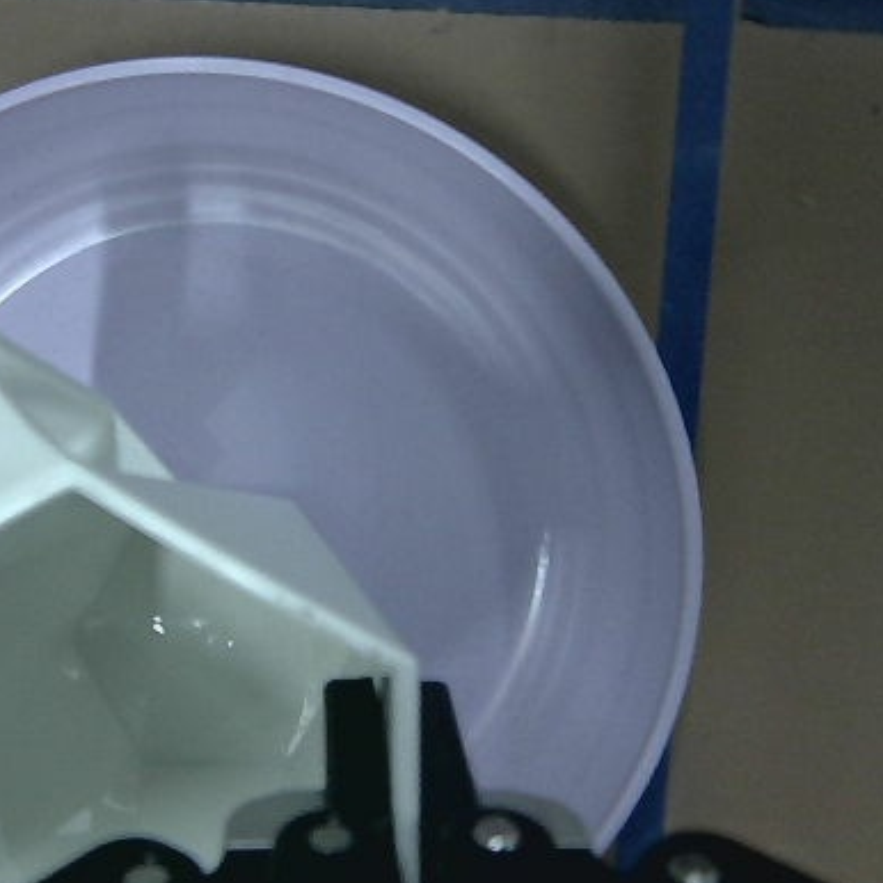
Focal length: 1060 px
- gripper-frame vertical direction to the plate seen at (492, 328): up
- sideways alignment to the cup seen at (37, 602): left 6.5 centimeters
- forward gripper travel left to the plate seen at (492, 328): 6.3 centimeters
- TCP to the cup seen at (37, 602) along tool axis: 3.9 centimeters
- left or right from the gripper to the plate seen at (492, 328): right
